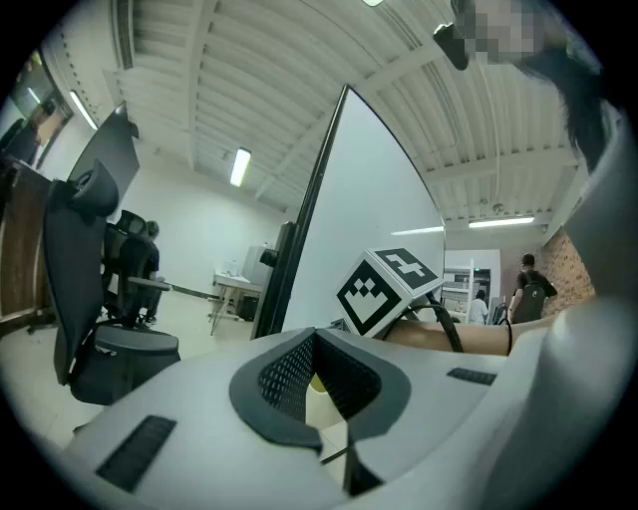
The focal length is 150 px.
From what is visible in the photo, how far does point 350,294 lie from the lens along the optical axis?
0.519ft

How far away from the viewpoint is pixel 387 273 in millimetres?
132

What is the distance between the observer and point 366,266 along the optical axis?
15.0 cm

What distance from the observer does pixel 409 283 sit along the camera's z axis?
12.6cm

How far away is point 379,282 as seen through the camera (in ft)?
0.447

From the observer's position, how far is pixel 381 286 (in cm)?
13.4
